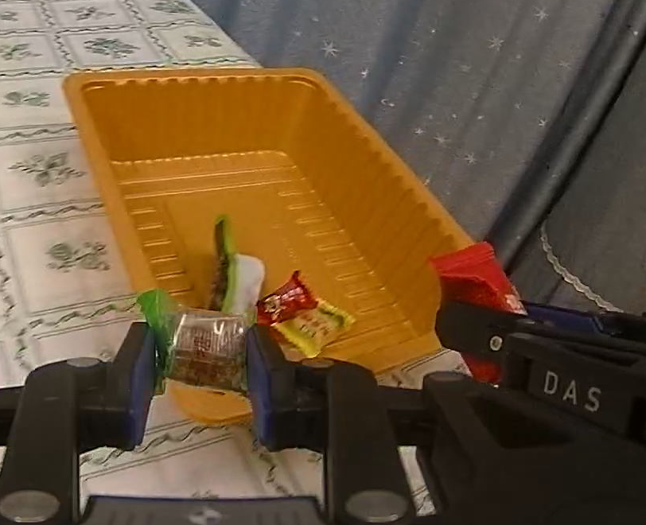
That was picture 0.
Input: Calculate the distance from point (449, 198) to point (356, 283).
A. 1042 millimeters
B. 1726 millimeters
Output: A
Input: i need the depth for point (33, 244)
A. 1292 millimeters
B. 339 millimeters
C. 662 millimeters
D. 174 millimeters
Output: B
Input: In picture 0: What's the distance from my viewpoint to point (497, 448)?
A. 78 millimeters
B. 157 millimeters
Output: A
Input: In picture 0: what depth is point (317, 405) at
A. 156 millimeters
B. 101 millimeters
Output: B
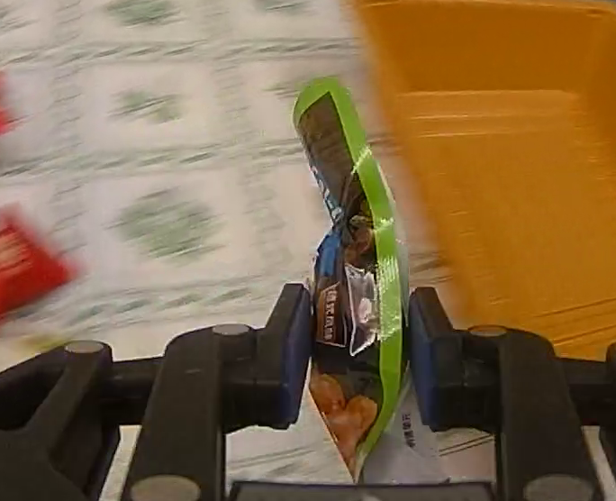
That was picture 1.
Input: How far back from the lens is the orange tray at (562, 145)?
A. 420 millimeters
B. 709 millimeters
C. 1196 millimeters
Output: A
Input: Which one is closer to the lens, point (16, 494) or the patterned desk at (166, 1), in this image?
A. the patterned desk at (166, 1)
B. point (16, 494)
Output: B
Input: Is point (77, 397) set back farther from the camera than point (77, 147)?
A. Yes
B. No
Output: B
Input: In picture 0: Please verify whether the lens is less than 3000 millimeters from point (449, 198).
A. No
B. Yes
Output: B
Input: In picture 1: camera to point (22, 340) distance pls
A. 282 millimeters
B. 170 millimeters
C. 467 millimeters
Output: A
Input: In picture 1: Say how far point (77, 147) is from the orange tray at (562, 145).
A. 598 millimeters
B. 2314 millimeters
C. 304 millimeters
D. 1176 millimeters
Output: C
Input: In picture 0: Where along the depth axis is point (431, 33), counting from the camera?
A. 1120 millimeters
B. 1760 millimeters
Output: A
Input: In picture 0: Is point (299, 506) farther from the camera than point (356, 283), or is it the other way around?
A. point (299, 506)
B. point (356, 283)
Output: B
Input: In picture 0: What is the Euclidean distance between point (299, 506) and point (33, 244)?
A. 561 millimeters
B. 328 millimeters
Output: B
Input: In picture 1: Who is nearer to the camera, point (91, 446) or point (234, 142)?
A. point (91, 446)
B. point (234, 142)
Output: A
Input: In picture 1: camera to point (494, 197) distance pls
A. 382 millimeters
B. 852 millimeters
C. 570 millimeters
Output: A
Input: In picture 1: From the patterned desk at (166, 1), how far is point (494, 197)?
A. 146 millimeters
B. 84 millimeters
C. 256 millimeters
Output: C
